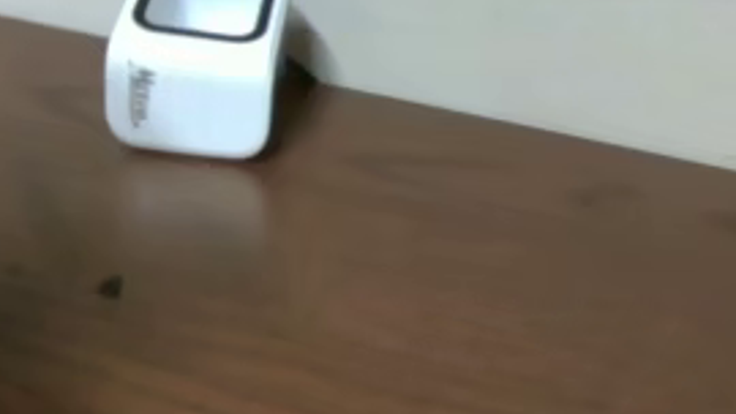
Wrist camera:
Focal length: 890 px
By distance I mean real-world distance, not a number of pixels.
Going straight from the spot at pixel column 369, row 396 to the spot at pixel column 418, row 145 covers 23.4 cm.
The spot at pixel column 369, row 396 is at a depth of 35.2 cm.
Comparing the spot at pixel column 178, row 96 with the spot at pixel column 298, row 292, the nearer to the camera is the spot at pixel column 298, row 292.
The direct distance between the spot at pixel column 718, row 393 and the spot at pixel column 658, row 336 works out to 4.3 cm.
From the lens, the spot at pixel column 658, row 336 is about 39.8 cm away.
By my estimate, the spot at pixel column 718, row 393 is 36.4 cm from the camera.
